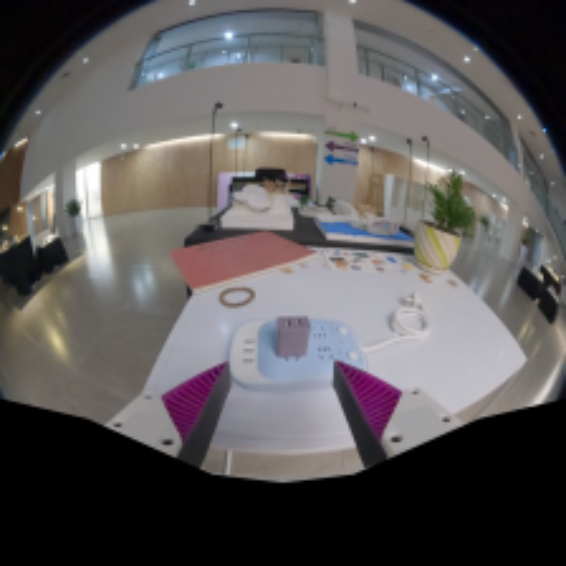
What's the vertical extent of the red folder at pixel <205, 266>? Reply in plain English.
I'd say 1.9cm.
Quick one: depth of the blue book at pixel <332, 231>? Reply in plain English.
Roughly 92.0cm from the viewpoint.
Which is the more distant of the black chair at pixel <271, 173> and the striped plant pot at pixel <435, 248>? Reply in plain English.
That would be the black chair.
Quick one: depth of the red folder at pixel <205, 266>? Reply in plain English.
Roughly 54.3cm from the viewpoint.
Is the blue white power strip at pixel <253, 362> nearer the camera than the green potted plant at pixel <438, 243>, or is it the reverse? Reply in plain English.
The blue white power strip is nearer the lens.
